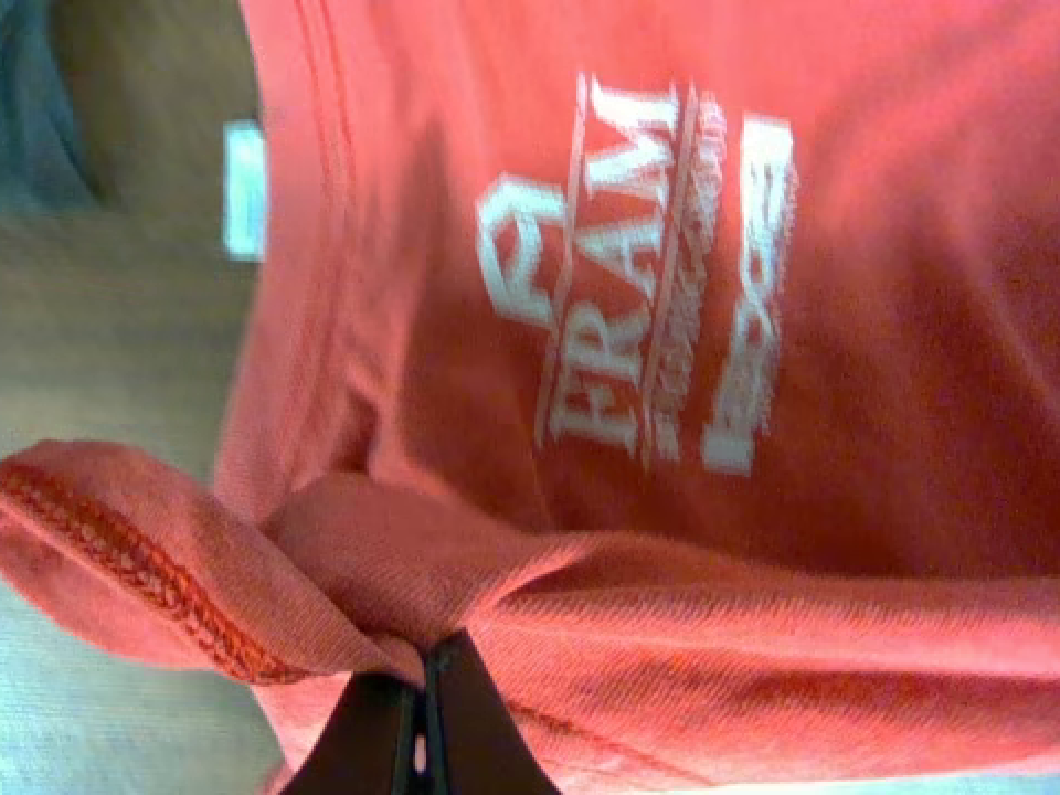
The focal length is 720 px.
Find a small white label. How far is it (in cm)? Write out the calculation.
Position in the image: (246, 168)
Endpoints: (245, 122), (245, 259)
Span in pixels = 259 - 122 = 137 px
Physical span ≈ 3.8 cm
Depth = focal length · physical span / span in pixels = 720 · 3.8 / 137 = 20.0 cm
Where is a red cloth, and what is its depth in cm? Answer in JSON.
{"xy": [683, 405], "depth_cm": 20.6}
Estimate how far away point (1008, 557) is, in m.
0.209
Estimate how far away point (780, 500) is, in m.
0.208
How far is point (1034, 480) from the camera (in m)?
0.209
